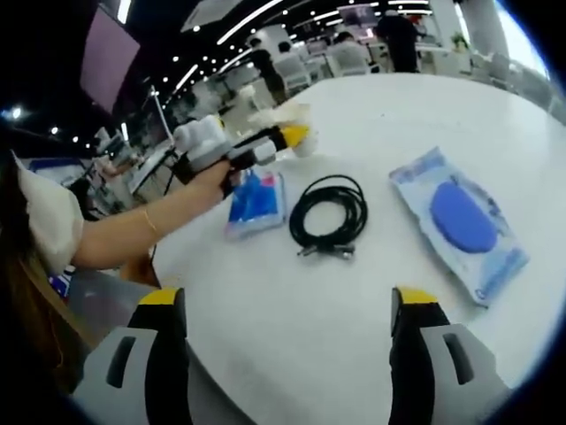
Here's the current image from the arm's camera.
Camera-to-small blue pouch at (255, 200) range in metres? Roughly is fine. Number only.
0.30
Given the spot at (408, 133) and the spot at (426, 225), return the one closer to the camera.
spot at (426, 225)
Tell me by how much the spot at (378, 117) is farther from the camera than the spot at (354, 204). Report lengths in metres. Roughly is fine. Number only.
0.14
